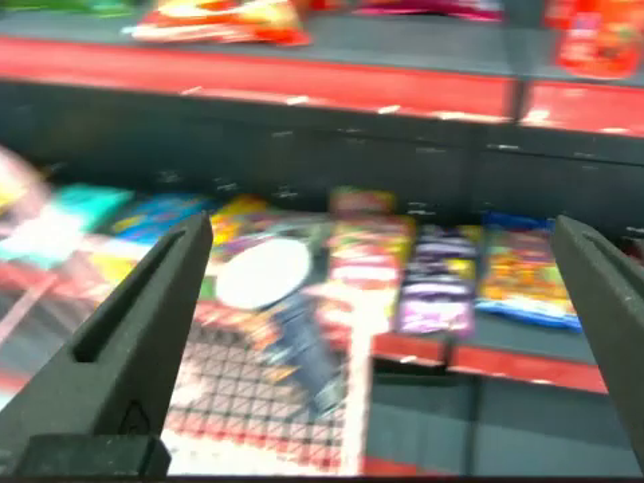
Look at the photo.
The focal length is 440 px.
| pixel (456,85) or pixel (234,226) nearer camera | Pixel (456,85). |
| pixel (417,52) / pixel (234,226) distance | 54.4 cm. |
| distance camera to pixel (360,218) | 85.8 cm. |
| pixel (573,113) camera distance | 35.7 cm. |
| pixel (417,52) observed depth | 39.9 cm. |
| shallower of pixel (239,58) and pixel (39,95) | Pixel (239,58). |
